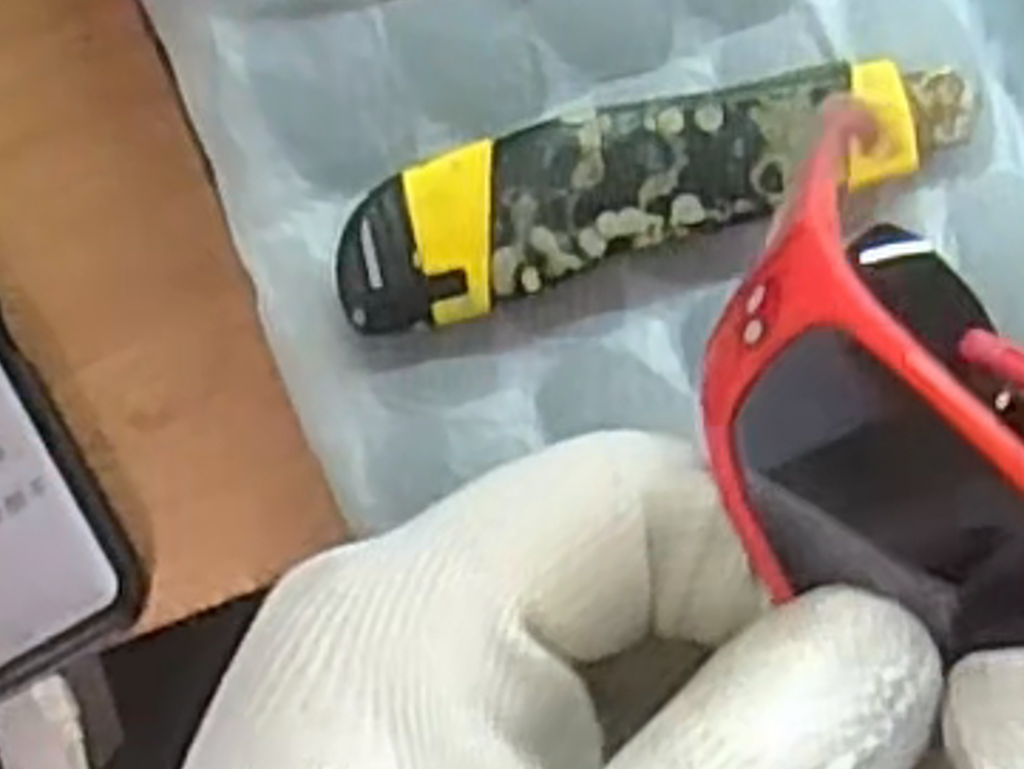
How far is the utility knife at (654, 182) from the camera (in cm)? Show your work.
Edge pixels: (335, 283), (965, 77)
Real size parallel to the image plane ~ 16.3 cm
Size in pixels = sqrt((965 - 335)**2 + (283 - 77)**2) = 663 px
Focal length ~ 1660 px
Depth = focal length * real size / size in pixels = 1660 * 16.3 / 663 = 40.8 cm
